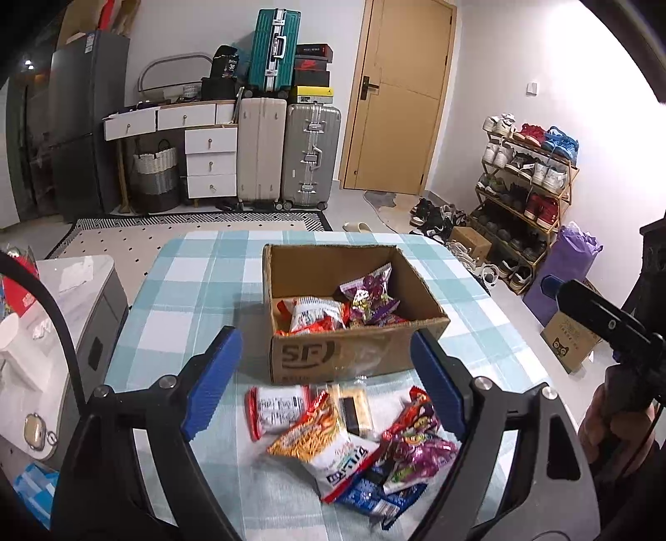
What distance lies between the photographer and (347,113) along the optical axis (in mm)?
1921

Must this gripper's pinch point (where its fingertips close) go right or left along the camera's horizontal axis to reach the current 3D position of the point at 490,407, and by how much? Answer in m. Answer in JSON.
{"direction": "right", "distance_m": 0.049}

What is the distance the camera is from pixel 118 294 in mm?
548

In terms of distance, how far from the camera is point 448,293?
0.476 metres

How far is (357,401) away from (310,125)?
156.8 centimetres

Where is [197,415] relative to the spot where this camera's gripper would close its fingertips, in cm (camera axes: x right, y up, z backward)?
(-3.8, -1.1, 7.2)

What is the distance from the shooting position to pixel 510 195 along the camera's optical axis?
1307mm

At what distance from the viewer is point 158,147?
4.854 feet

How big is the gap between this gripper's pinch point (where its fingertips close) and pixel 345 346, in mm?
129

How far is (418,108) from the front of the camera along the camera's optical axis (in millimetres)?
1987

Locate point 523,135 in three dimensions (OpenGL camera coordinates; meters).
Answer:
(1.189, 0.750, -1.057)

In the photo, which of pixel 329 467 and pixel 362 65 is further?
pixel 362 65

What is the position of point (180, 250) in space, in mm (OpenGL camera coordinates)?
(-306, 21, -478)

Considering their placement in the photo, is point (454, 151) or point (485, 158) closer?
point (485, 158)

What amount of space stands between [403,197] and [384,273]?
2232 mm

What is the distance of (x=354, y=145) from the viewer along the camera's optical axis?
209.8 cm

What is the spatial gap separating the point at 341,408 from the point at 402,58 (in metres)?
2.508

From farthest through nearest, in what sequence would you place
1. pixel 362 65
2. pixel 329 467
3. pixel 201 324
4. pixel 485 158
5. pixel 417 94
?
1. pixel 417 94
2. pixel 362 65
3. pixel 485 158
4. pixel 201 324
5. pixel 329 467

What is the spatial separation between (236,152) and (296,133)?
1.325 ft

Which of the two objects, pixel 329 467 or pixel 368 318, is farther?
pixel 368 318

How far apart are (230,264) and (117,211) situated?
176.1cm

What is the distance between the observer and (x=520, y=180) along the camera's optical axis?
4.177ft

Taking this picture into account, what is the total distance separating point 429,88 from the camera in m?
1.879

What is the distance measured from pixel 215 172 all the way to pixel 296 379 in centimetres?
158.5

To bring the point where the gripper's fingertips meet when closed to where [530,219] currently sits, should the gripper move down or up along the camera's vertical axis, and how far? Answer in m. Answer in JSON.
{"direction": "up", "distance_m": 0.274}

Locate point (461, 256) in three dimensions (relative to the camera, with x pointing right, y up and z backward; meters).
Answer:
(0.767, 0.023, -1.308)

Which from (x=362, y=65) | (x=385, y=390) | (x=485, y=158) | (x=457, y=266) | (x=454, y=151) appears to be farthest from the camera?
(x=454, y=151)
